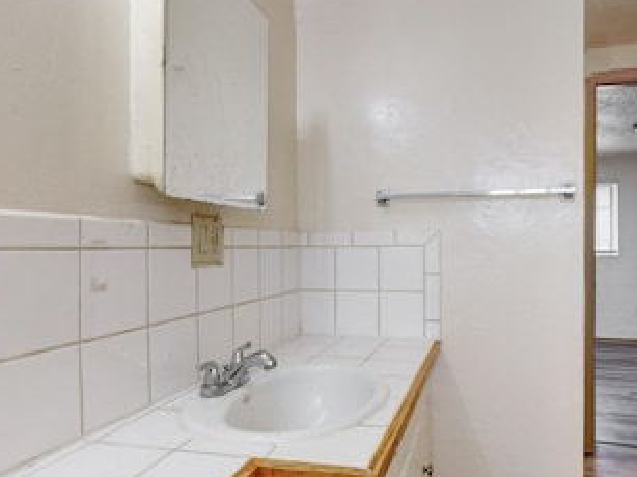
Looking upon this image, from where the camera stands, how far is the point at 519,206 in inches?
58.2

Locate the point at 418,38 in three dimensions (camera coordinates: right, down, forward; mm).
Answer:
(364, -696, 1609)

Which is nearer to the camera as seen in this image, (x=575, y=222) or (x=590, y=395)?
(x=575, y=222)

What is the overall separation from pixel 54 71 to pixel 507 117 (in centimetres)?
126

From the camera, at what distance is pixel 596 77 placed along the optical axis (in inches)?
89.1

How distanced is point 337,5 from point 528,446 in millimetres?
1670

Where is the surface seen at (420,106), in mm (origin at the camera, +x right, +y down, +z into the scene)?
(371, -459, 1606)

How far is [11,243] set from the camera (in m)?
0.73

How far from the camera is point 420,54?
1606 millimetres

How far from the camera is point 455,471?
5.03 ft

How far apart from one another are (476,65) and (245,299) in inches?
42.2

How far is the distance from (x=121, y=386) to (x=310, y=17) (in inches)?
55.3

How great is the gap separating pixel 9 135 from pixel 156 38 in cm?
35

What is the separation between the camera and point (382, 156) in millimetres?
1651

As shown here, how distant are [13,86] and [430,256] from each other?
1.21 metres

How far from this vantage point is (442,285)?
1568mm

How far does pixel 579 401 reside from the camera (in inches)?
55.0

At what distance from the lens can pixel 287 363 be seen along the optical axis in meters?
1.29

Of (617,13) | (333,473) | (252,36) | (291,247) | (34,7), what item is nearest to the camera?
(333,473)

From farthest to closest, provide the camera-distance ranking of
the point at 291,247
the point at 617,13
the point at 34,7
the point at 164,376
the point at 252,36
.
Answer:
1. the point at 617,13
2. the point at 291,247
3. the point at 252,36
4. the point at 164,376
5. the point at 34,7

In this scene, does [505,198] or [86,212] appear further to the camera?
[505,198]

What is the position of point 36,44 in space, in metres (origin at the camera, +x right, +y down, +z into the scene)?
(-0.43, -0.30, 0.80)

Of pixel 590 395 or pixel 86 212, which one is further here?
pixel 590 395
